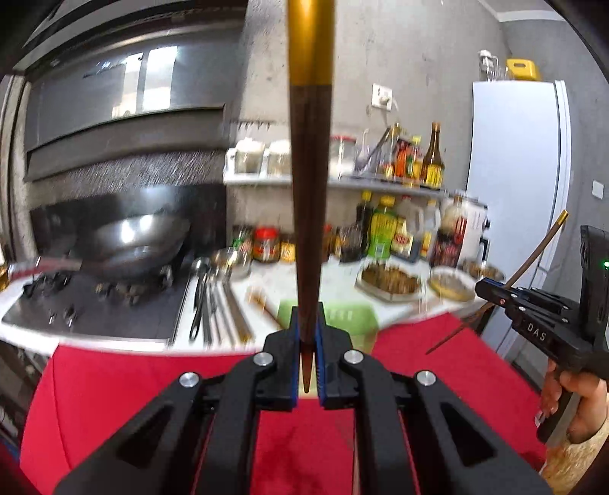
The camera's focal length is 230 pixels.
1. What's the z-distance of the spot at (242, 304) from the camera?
557 mm.
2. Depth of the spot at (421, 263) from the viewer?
876 mm.
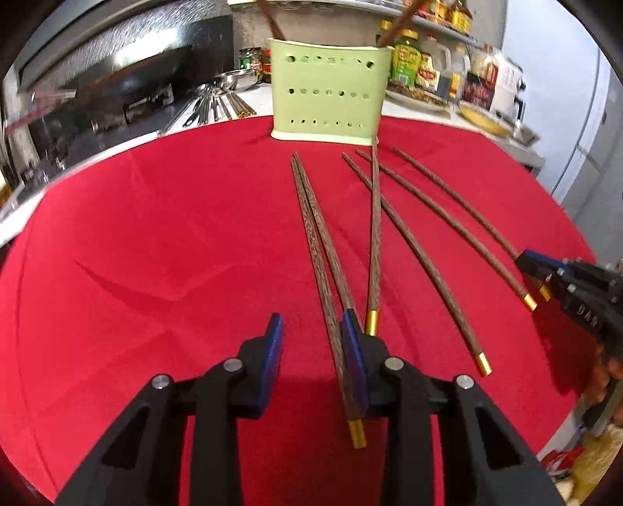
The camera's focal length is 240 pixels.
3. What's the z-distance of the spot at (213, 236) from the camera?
172 mm.
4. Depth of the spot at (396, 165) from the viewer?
248 mm.
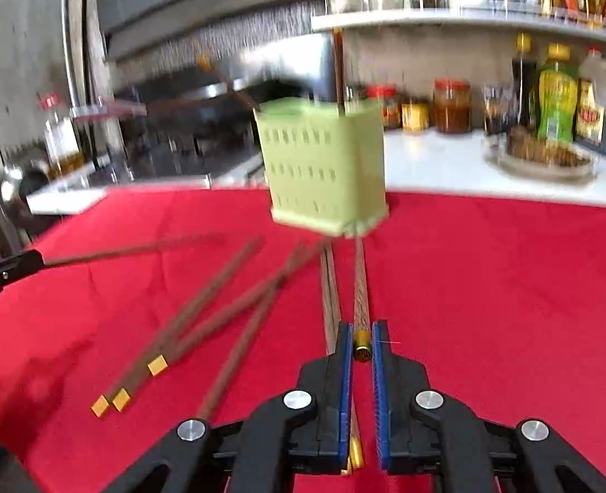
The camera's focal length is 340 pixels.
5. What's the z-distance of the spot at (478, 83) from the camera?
689 mm.
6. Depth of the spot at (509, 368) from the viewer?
188 mm.
